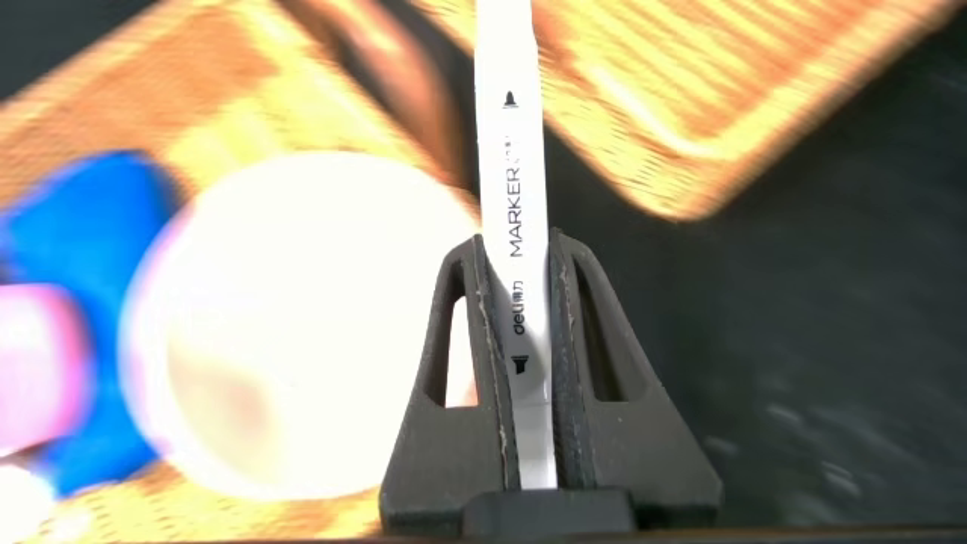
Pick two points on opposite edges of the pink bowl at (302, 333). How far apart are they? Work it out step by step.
Real size ≈ 15.1 cm
Edge pixels: (216, 490), (342, 153)
Apparent size = √((342 - 216)² + (490 - 153)²) = 360 px
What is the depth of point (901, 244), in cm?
26.8
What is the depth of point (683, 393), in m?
0.256
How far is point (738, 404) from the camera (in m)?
0.250
